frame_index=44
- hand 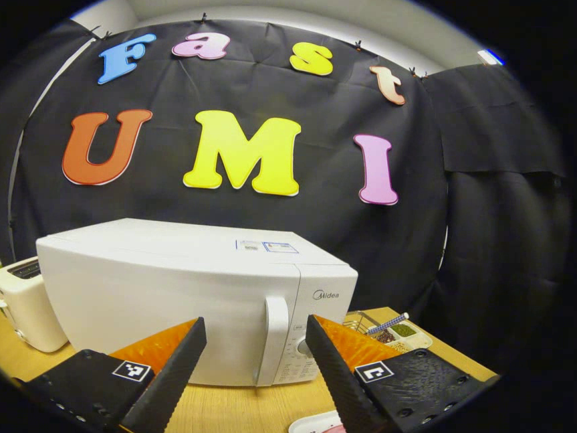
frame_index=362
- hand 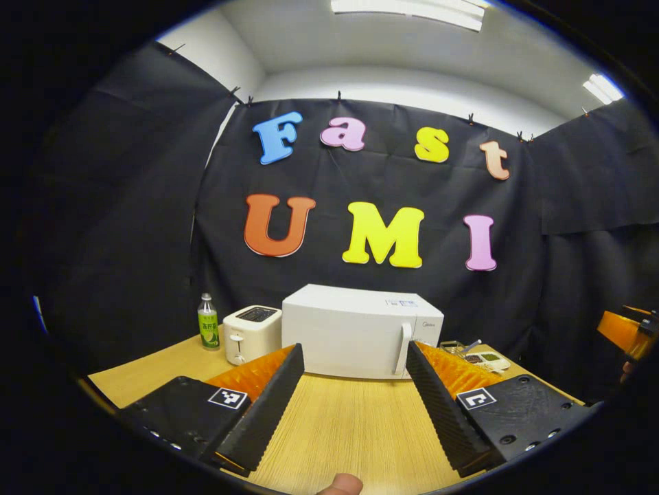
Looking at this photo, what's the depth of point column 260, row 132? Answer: Roughly 0.962 m.
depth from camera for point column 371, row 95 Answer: Point column 371, row 95 sits about 0.958 m away.
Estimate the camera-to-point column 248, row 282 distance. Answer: 0.884 m or so.
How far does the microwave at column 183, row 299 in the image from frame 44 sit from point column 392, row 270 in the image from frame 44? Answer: Close to 0.776 m.
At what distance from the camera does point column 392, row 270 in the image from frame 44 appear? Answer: The depth is 0.741 m.
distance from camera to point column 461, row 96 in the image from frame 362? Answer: The depth is 0.912 m.
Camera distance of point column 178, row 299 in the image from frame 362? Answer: It's about 0.810 m away.
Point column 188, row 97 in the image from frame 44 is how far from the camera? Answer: I'd estimate 0.534 m.
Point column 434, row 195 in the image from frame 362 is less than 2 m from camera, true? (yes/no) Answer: Yes
